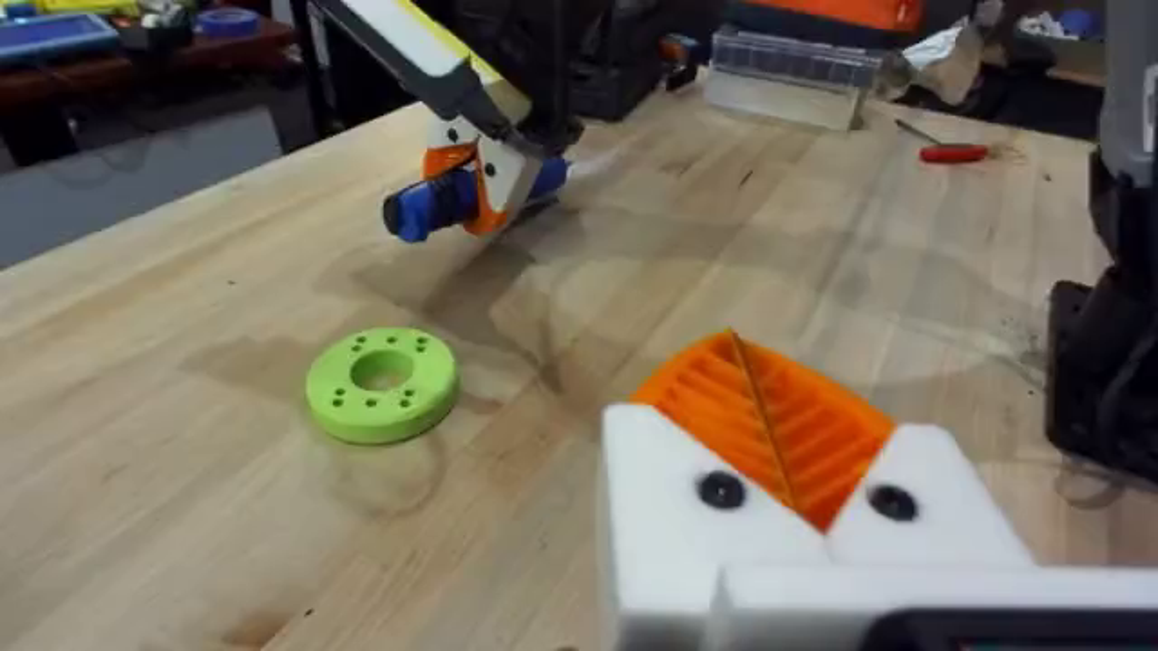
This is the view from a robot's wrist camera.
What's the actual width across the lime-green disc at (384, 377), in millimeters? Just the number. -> 87
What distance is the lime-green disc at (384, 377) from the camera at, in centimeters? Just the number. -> 41.5
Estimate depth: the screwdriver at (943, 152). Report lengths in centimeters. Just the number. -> 72.2
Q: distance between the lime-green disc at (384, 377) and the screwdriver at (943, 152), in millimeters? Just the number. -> 649
